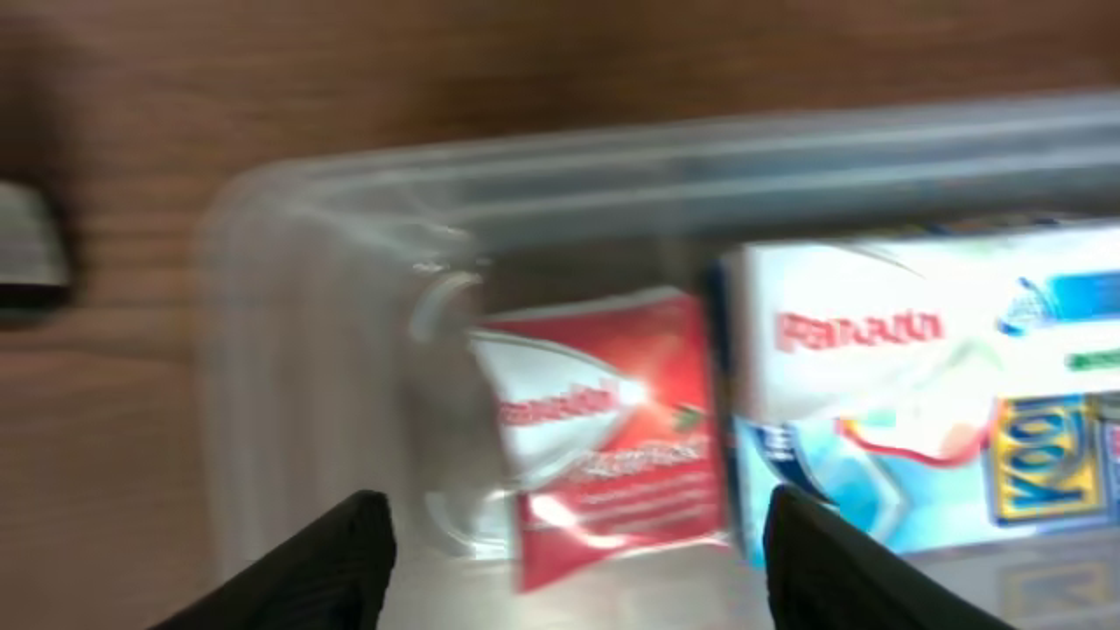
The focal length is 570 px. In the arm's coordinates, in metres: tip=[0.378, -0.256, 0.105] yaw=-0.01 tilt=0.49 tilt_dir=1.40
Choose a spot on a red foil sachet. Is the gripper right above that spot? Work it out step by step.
Red foil sachet: at (602, 429)
Spot straight below the gripper: (539, 438)
Offset right in the picture ≈ 0.019 m
Offset up in the picture ≈ 0.003 m
Picture right, in the arm's axes = (cos(yaw), sin(yaw)) = (cos(-0.01), sin(-0.01)) = (1.000, -0.010)
Picture up, in the arm's axes = (-sin(yaw), cos(yaw)) = (0.010, 1.000)
Move = offset right × picture right + offset up × picture up = 0.019 × (1.000, -0.010) + 0.003 × (0.010, 1.000) = (0.019, 0.003) m
Goal = tip + move = (0.378, -0.256) + (0.019, 0.003) = (0.397, -0.253) m
Length of the move = √(0.019² + 0.003²) = 0.019 m
Lined up (within 0.02 m)? 0.019 < 0.02, so yes
